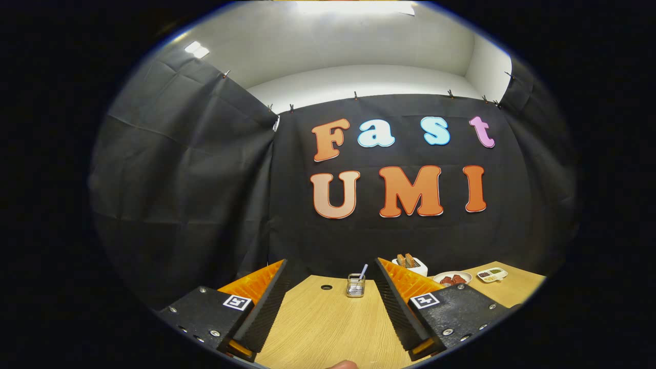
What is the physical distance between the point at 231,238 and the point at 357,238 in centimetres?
68.0

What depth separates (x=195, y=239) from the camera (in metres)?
0.521

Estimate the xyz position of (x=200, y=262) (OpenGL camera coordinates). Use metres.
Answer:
(-0.595, -0.368, -0.507)

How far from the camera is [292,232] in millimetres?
988

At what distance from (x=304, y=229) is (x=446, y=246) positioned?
83.5 centimetres

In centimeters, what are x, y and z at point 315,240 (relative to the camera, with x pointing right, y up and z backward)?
(-10.2, -33.2, -95.4)

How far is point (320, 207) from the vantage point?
0.981 m

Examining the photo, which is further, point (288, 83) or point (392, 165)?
point (288, 83)

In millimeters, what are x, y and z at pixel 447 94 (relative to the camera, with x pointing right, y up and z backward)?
(1070, 1033, -1020)

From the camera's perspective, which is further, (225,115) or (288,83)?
(288,83)

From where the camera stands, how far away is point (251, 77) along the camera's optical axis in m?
1.641

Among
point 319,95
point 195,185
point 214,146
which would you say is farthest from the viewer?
point 319,95

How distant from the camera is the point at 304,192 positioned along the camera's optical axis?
104.8 cm

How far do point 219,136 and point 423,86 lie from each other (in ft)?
5.793

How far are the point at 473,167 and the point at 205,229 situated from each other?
1.509 meters

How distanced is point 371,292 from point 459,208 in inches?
27.03

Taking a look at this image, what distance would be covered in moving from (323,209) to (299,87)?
1615 mm

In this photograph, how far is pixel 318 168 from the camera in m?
1.056

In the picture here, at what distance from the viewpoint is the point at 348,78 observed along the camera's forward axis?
1.418m

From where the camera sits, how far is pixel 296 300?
1.706 ft

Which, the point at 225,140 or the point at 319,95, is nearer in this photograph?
the point at 225,140

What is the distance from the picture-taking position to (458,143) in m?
0.818

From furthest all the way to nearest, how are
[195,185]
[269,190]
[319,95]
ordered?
1. [319,95]
2. [269,190]
3. [195,185]
